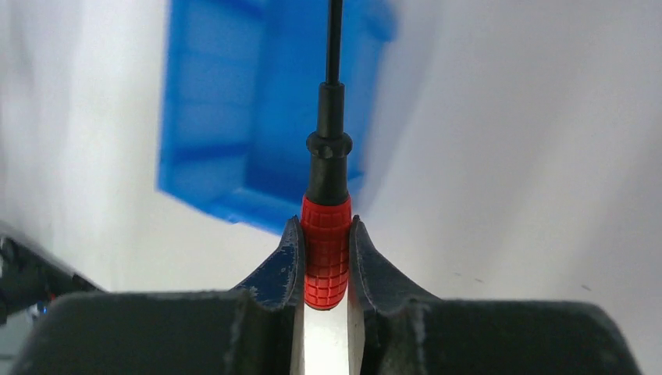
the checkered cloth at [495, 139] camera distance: Not in this picture
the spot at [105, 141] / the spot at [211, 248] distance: 21.3 centimetres
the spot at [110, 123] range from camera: 45.0 centimetres
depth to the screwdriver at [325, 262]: 12.9 centimetres
